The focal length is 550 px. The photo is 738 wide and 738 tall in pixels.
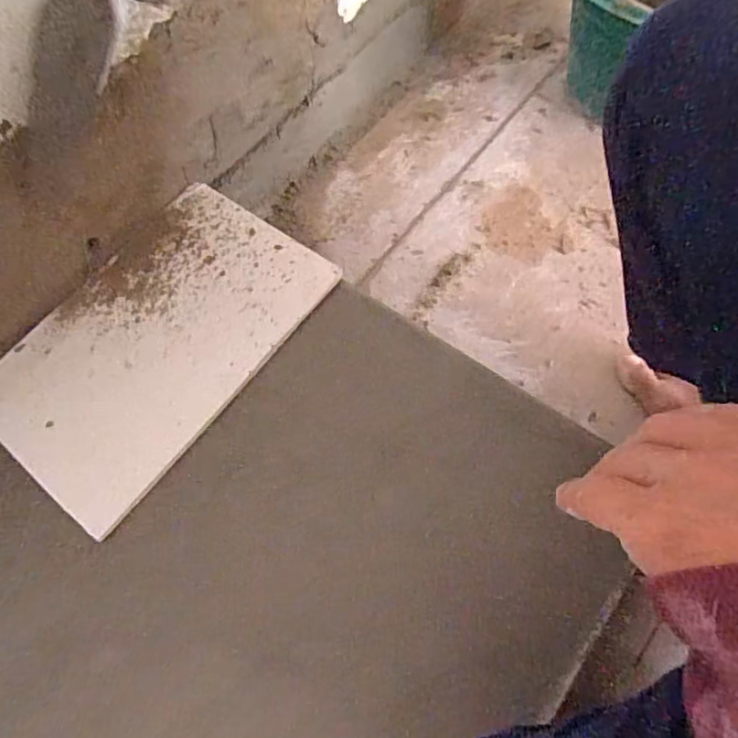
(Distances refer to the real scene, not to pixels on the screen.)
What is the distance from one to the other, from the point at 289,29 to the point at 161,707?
66.0cm

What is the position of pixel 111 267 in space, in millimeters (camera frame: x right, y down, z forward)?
(-261, -102, 541)

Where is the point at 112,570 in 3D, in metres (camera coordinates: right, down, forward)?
(-0.213, 0.167, 0.433)

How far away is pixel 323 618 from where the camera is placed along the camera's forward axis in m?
0.442

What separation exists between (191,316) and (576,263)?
0.465m

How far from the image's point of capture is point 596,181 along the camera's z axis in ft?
2.488

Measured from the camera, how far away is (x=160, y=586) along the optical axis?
438mm

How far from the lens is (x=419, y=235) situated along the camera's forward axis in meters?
0.718

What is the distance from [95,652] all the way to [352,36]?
0.717 meters

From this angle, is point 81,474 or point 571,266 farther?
point 571,266

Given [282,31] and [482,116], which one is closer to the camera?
[282,31]

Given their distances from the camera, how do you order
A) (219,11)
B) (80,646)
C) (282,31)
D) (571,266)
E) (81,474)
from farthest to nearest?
(571,266) > (282,31) > (219,11) > (81,474) > (80,646)

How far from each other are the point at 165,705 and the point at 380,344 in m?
0.354

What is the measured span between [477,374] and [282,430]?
0.621 ft

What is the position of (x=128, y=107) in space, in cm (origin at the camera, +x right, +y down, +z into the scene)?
(-21.6, -23.3, 48.6)

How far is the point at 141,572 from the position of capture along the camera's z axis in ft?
1.437

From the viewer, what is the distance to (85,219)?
50.3 cm

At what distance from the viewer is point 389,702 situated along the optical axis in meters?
0.399

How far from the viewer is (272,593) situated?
17.69 inches

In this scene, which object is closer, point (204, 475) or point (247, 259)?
point (204, 475)

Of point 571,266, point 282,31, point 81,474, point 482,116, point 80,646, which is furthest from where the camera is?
point 482,116

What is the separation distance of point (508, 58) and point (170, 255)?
63.0 cm

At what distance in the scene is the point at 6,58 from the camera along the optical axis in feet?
1.241
